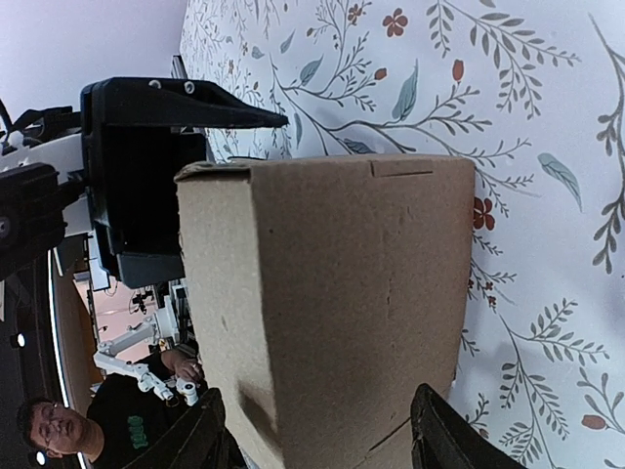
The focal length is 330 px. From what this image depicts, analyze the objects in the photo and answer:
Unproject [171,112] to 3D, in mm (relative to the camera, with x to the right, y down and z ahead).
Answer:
(-56, -47, 116)

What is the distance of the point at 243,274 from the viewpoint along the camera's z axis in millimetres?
76

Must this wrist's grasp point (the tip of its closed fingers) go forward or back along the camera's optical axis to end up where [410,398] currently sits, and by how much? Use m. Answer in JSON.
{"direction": "forward", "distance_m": 0.023}

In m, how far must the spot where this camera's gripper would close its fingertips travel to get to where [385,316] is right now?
0.034

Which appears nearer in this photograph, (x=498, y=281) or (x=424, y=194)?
(x=424, y=194)

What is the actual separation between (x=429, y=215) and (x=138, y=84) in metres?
0.125

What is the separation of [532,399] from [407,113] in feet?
0.477

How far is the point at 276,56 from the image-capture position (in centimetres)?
25.1

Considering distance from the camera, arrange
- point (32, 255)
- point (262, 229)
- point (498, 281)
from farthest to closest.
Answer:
point (498, 281), point (32, 255), point (262, 229)

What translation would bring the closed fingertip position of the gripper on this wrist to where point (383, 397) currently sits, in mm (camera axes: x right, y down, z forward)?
(22, 3, 9)

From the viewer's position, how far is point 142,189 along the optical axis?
5.93 inches

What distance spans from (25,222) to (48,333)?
485.1cm

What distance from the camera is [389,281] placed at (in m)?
0.096

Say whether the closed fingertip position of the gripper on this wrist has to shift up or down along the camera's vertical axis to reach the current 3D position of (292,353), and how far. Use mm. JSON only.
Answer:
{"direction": "up", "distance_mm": 23}

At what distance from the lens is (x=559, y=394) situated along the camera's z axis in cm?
10.0

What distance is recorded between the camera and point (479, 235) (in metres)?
0.130

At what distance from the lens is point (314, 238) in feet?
0.253

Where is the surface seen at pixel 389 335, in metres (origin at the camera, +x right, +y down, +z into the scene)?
(0.024, 0.032, 0.100)

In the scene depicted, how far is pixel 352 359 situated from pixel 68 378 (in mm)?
4889

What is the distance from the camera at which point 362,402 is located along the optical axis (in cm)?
9.6

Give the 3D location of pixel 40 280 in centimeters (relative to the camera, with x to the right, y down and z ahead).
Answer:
(-371.4, 65.9, 343.8)

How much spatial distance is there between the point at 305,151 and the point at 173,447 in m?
0.209

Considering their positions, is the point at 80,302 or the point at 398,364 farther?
the point at 80,302

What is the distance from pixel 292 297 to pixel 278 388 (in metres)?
0.024

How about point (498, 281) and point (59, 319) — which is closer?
point (498, 281)

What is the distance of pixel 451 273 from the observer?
123 mm

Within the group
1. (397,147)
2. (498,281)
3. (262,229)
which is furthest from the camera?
(397,147)
